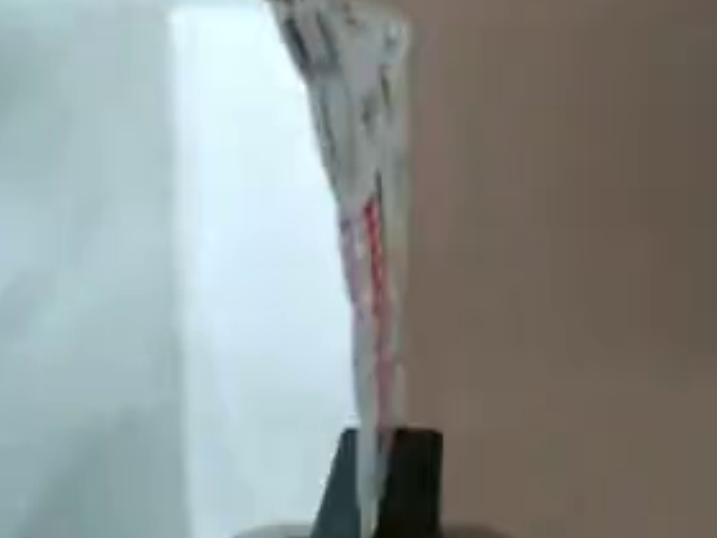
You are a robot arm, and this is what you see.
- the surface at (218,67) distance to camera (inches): 6.3
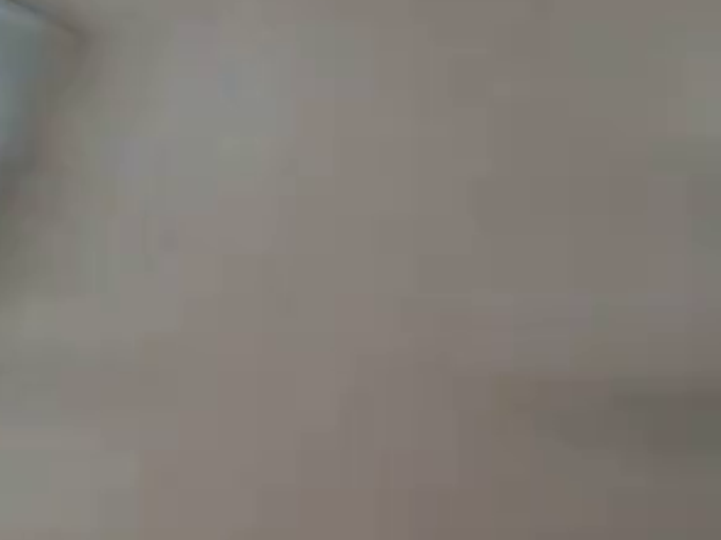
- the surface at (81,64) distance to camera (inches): 15.4
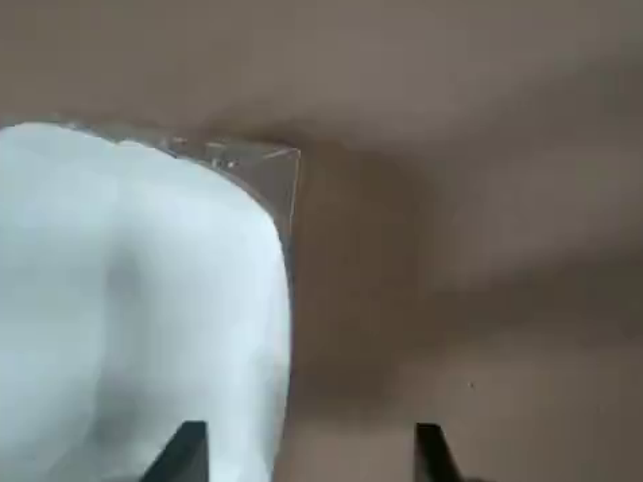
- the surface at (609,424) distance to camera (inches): 8.2
